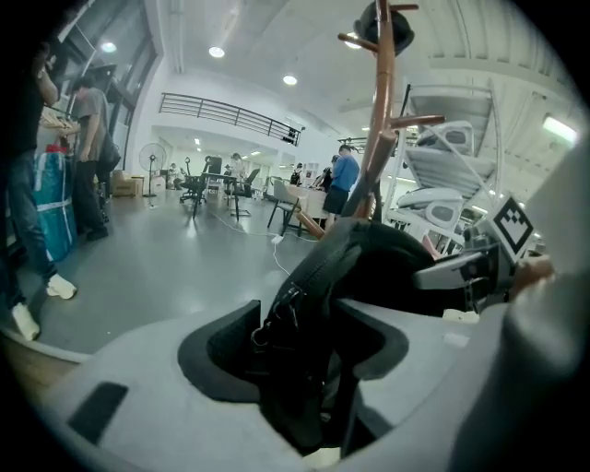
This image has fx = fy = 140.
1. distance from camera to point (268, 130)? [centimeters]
~514.3 centimeters
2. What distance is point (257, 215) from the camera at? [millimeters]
~2923 millimeters
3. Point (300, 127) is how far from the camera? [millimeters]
~5842 millimeters
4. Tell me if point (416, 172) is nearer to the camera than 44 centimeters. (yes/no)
No
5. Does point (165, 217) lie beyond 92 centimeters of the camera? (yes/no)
Yes
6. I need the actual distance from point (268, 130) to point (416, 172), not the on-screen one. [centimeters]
~614.0 centimeters
